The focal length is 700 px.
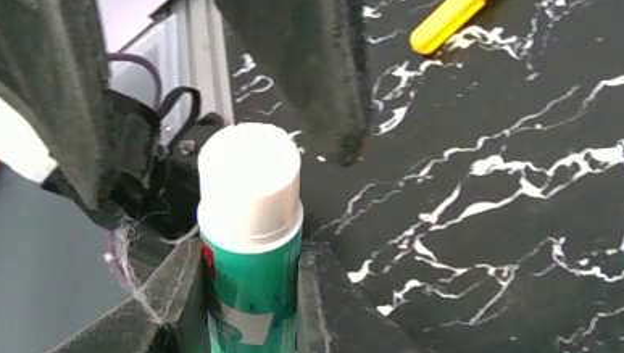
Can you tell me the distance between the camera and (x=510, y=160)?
0.42m

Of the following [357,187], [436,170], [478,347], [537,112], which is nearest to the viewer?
[478,347]

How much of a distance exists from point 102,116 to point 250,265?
0.118ft

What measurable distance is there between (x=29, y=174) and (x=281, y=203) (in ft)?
1.34

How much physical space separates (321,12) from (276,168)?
0.05m

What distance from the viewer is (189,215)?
54.7cm

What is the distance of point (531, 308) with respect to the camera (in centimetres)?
37.6

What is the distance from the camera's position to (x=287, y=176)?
4.62 inches

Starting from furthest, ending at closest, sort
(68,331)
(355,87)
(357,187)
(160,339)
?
(68,331)
(357,187)
(355,87)
(160,339)

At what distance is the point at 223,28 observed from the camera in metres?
0.70

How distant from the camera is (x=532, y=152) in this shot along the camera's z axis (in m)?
0.42

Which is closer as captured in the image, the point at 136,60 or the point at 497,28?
the point at 497,28

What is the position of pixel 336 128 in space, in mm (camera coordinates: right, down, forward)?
(5, -10, 151)

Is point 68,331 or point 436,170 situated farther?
point 68,331

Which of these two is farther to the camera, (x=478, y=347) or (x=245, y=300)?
(x=478, y=347)

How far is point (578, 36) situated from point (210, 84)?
1.163ft

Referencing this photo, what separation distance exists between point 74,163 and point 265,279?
4.0 cm

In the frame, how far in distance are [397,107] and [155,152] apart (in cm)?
18.1

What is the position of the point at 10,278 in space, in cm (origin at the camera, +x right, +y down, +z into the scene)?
(-33.1, 11.1, 75.5)

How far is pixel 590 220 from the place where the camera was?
376mm

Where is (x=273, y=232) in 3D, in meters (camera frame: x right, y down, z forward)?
(-0.007, 0.010, 0.120)

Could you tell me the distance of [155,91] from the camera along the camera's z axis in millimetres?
732

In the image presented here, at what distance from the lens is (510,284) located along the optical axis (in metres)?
0.39
